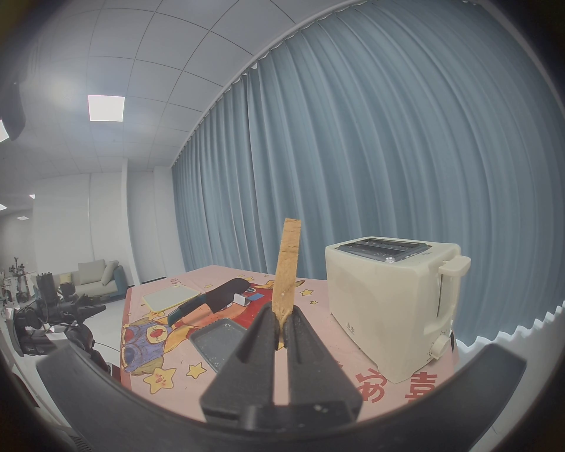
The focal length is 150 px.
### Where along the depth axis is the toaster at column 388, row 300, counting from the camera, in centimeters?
about 14.2 cm

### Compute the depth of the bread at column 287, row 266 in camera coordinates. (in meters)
about 0.089 m

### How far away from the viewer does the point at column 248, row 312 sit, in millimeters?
about 374 mm

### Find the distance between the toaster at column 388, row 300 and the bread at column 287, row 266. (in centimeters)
about 14.4 cm

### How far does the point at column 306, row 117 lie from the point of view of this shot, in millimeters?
about 966 mm

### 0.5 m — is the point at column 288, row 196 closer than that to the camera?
no

